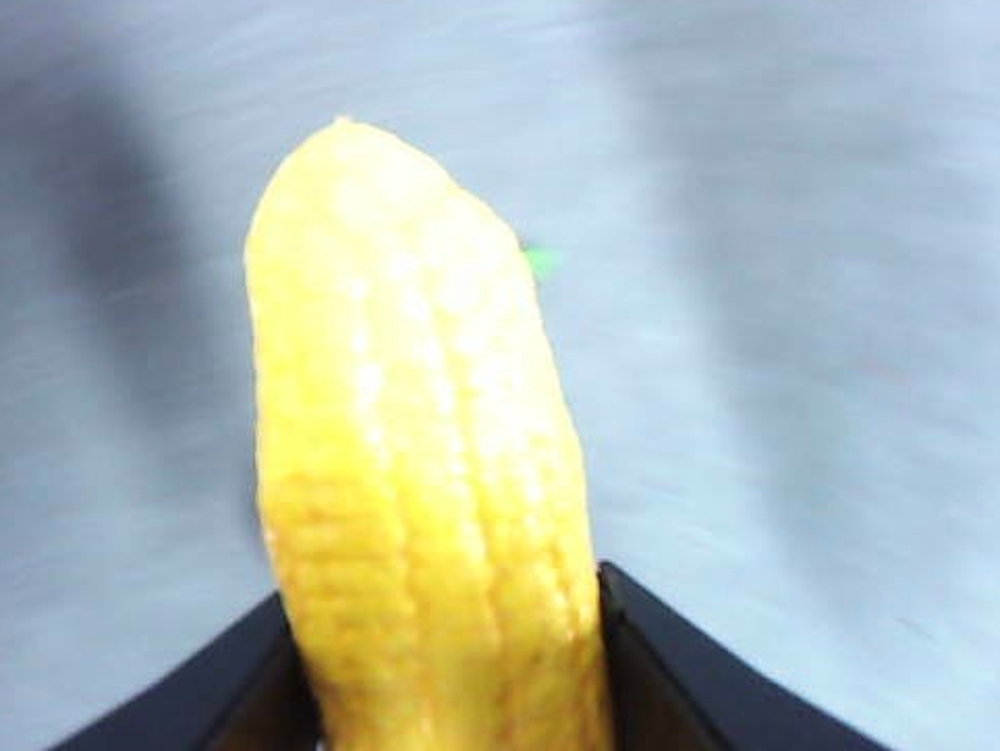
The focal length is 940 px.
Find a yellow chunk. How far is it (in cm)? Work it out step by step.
Location: (420, 469)
Edge pixels: (268, 544), (584, 495)
Size in the image = sqrt((584 - 268)**2 + (544 - 495)**2) = 320 px
Physical size ~ 4.3 cm
Depth = focal length * physical size / size in the image = 940 * 4.3 / 320 = 12.6 cm
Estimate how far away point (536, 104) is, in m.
0.429
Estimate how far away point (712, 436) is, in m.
0.438
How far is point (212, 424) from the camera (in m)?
0.350
